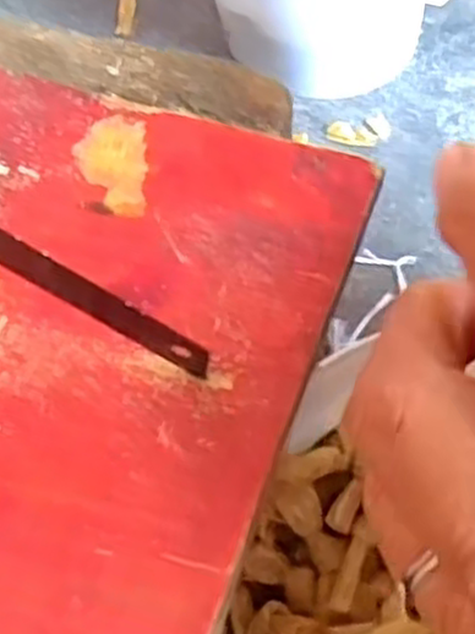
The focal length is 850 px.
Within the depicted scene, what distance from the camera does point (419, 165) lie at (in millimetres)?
785

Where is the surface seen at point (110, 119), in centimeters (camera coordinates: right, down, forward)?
(-3.9, -6.2, 26.7)

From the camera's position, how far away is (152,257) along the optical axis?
240mm

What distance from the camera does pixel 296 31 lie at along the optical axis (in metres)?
0.74

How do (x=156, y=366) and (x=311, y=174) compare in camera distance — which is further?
(x=311, y=174)

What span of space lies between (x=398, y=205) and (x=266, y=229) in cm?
55.1

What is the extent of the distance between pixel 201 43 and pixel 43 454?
28.76 inches

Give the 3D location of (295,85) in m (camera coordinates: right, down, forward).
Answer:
(0.055, -0.226, 0.812)

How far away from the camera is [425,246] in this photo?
750 mm

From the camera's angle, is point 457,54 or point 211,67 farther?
point 457,54

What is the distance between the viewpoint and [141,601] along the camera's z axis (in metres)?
0.20

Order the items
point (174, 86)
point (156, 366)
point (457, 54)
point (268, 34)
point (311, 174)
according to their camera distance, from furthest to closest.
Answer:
1. point (457, 54)
2. point (268, 34)
3. point (174, 86)
4. point (311, 174)
5. point (156, 366)

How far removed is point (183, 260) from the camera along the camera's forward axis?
0.24 metres

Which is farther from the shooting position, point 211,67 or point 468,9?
point 468,9

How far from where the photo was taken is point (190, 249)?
0.24 m

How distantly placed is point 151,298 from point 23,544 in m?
0.06

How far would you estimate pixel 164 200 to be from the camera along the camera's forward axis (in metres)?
0.25

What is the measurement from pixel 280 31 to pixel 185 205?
0.55 m

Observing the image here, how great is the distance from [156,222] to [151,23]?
0.70 m

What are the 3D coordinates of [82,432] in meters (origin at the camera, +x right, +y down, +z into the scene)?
(-0.036, 0.026, 0.221)

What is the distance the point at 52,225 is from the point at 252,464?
9.1 centimetres

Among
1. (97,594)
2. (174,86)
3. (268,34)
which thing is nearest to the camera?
(97,594)

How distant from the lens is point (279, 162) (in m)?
0.25
